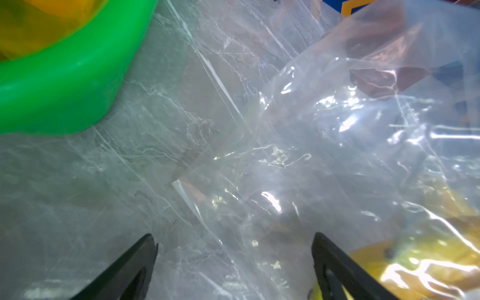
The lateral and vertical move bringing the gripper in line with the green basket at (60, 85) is 2.2 in to the left and 3.2 in up.
